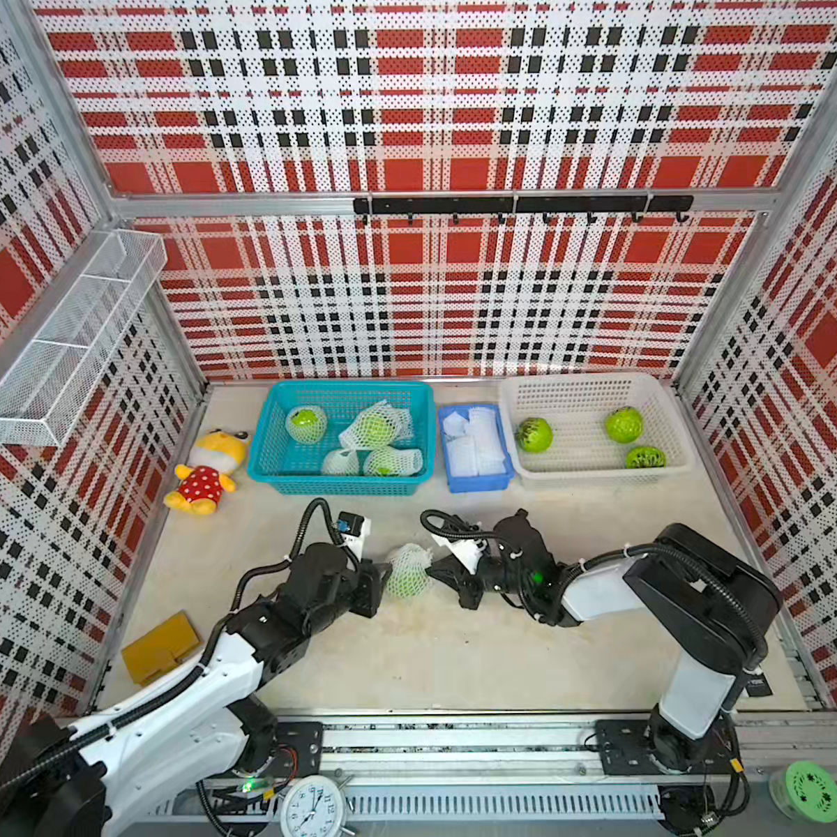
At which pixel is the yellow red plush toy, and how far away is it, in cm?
(220, 453), 103.4 cm
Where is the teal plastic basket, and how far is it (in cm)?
(349, 437), 99.7 cm
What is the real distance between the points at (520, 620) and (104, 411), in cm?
82.5
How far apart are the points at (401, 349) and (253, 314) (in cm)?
34.6
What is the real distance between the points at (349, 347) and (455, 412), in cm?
31.5
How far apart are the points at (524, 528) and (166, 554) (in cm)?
67.9
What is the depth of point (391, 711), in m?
0.80
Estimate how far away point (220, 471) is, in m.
1.02
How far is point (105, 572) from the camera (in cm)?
91.5
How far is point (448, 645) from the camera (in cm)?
85.2
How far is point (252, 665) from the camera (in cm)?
55.4
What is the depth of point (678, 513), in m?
1.01
